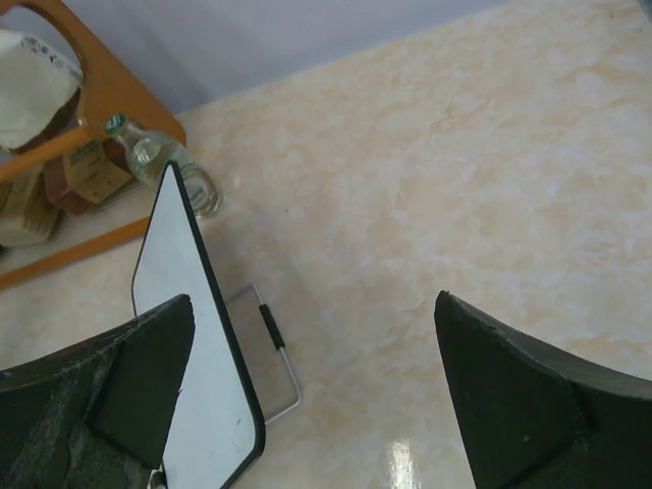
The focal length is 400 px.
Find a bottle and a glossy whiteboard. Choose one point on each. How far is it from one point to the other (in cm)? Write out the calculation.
Bottle: at (150, 150), depth ~ 45.0 cm
Glossy whiteboard: at (216, 438), depth ~ 29.0 cm
Gap in the image plane ~ 27.7 cm
Depth gap = 45.0 - 29.0 = 16.0 cm
Straight-line distance = sqrt(gap in the image plane**2 + depth gap**2) = sqrt(27.7**2 + 16.0**2) = 32.0 cm
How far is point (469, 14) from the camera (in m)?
0.534
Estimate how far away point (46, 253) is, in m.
0.630
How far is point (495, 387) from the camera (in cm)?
9.8
